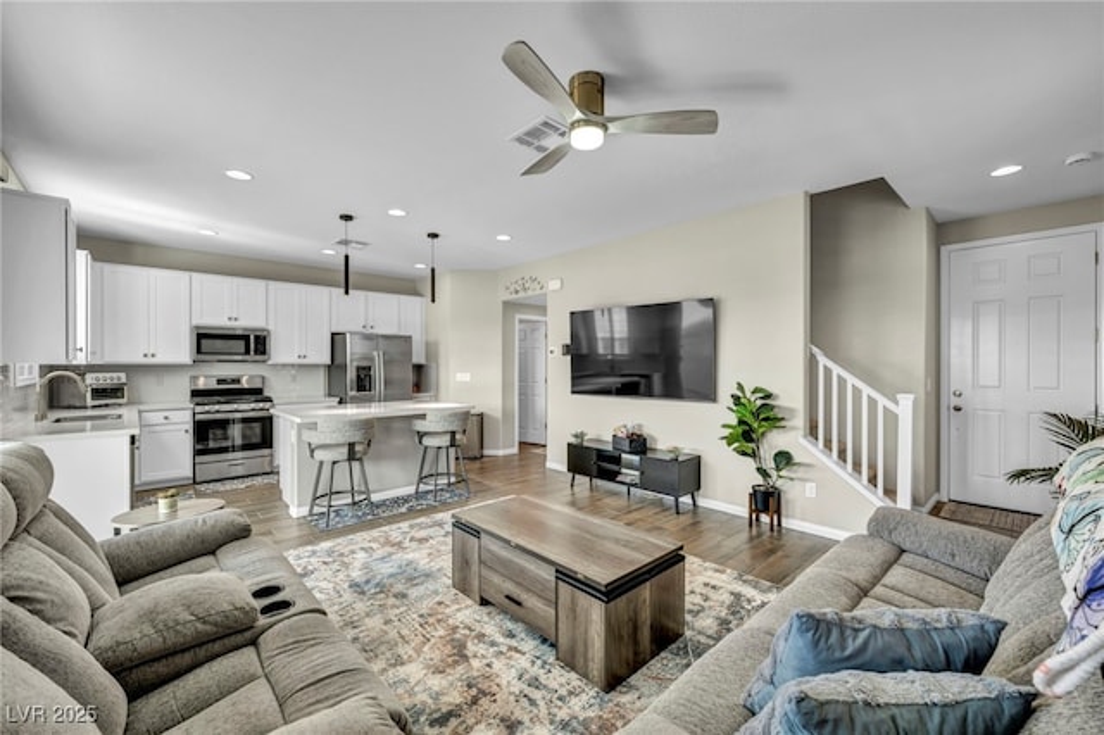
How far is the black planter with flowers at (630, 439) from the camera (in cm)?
475.4
